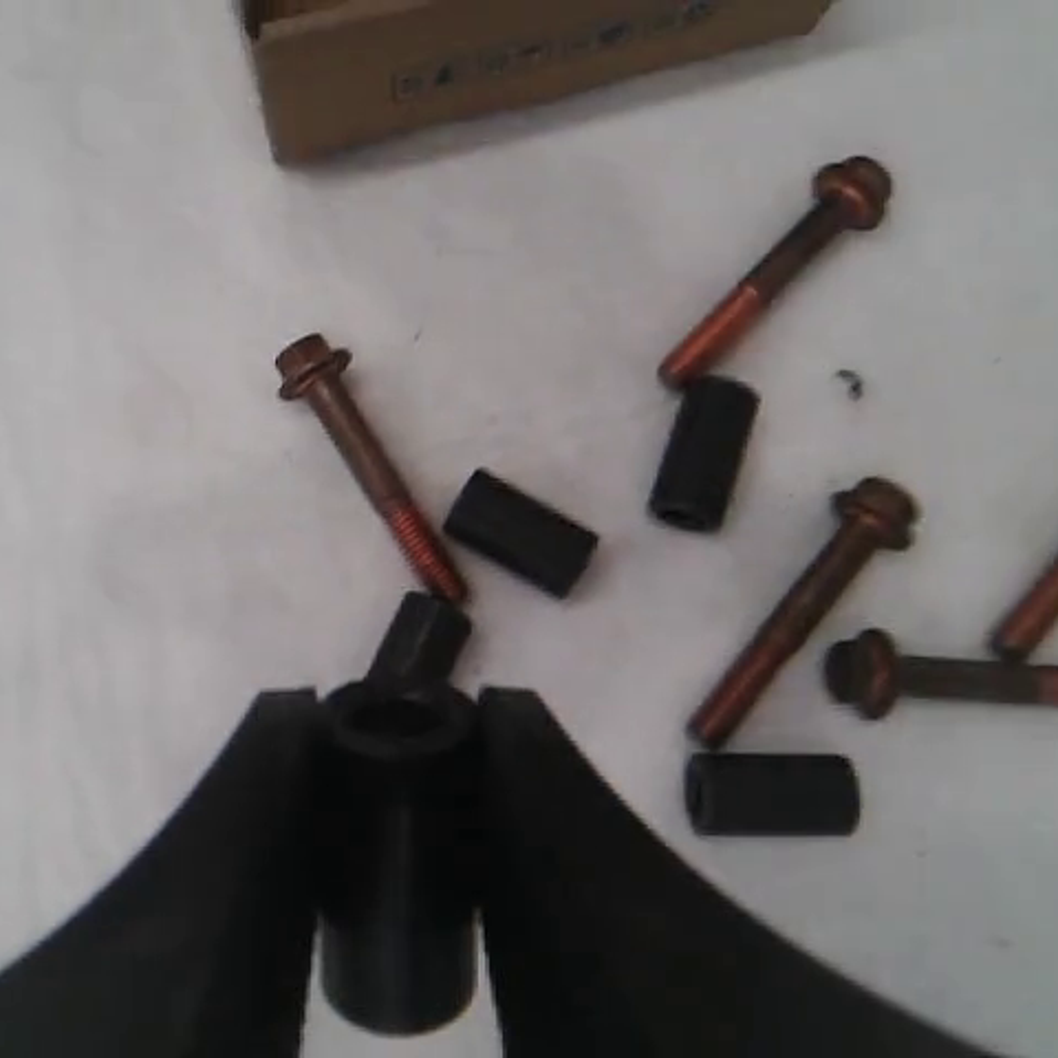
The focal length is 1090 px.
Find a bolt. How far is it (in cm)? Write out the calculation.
Location: (856, 186)
Opposite edges: (676, 346), (884, 168)
Apparent span = √((884 − 676)² + (346 − 168)²) = 274 px
True span ≈ 5.9 cm
Distance = focal length × true span ÷ apparent span = 1090 × 5.9 ÷ 274 = 23.5 cm
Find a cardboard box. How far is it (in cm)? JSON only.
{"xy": [351, 71], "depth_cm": 23.5}
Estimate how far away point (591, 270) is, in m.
0.251
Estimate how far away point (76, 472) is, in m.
0.250
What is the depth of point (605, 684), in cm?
23.4
